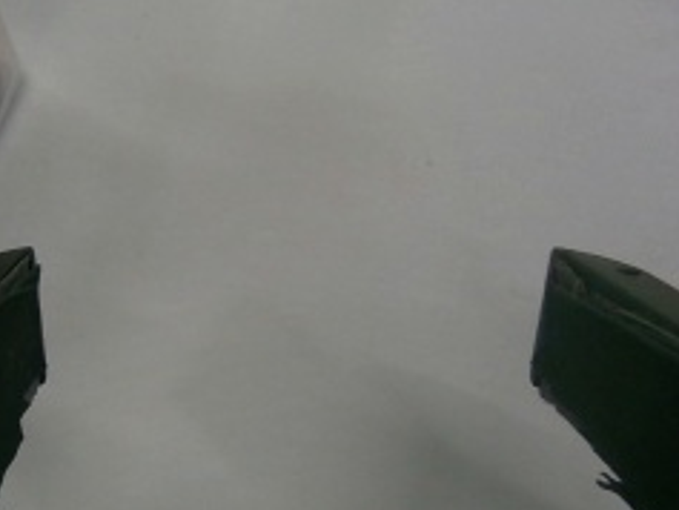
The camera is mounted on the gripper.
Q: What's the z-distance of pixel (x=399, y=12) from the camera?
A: Approximately 7.8 in.
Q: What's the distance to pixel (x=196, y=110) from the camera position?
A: Approximately 6.8 in.
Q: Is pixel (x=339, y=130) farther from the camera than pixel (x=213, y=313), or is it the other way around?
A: Pixel (x=339, y=130).
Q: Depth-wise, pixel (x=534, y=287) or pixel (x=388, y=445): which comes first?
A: Pixel (x=388, y=445).
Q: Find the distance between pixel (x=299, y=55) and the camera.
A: Approximately 7.3 in.
